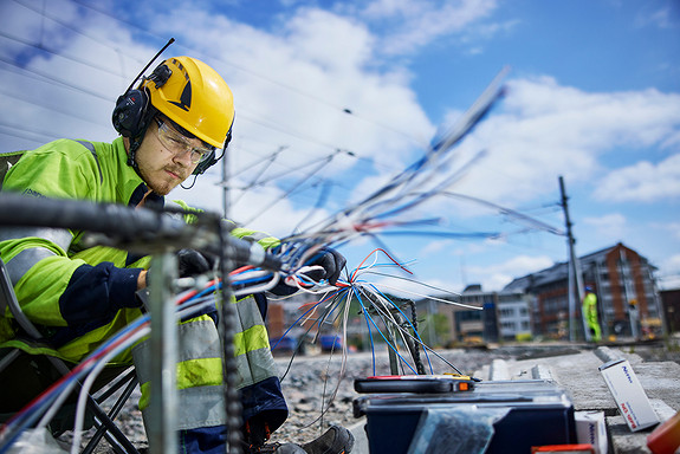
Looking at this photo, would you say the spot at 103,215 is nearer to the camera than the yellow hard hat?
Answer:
Yes.
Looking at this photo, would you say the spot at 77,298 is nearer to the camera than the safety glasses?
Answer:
Yes.
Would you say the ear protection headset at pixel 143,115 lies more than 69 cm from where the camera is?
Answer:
Yes.
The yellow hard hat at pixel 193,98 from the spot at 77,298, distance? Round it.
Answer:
Approximately 54 cm.
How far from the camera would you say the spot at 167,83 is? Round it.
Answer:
Approximately 168 cm.
